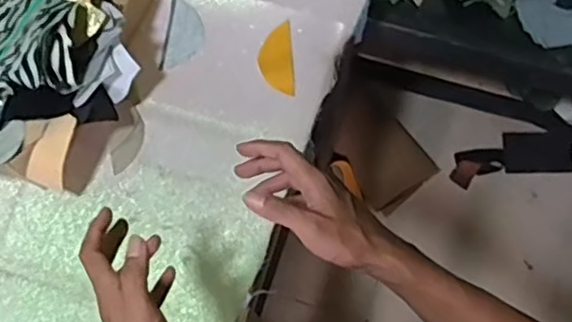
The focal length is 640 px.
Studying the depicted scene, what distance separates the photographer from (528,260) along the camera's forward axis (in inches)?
59.43

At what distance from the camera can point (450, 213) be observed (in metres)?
1.578

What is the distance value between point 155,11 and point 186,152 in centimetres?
21.1

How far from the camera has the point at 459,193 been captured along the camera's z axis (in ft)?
5.186

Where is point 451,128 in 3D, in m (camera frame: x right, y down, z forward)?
(0.420, -0.083, 1.638)

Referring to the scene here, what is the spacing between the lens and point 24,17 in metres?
0.730

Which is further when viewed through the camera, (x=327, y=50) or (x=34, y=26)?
(x=327, y=50)

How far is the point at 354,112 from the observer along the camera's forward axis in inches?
61.71

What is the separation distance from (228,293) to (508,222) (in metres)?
0.959

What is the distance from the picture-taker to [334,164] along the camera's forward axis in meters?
1.557

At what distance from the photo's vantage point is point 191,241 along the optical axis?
2.688 ft

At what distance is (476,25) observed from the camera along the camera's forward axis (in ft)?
3.383

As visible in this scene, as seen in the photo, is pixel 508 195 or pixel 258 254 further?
pixel 508 195

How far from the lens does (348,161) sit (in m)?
1.556

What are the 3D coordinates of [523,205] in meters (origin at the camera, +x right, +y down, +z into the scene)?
(0.570, 0.107, 1.547)

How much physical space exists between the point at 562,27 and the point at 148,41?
0.632 m

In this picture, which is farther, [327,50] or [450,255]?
[450,255]

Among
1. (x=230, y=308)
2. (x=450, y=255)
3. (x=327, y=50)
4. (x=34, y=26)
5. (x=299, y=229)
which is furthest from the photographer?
(x=450, y=255)

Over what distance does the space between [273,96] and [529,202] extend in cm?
91.9

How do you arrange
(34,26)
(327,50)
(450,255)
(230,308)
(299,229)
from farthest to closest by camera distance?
(450,255), (327,50), (230,308), (34,26), (299,229)

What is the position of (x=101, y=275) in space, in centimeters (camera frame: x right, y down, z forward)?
(-14.6, 9.1, 50.6)

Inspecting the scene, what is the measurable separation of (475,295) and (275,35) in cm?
50.8

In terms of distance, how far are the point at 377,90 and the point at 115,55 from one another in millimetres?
917
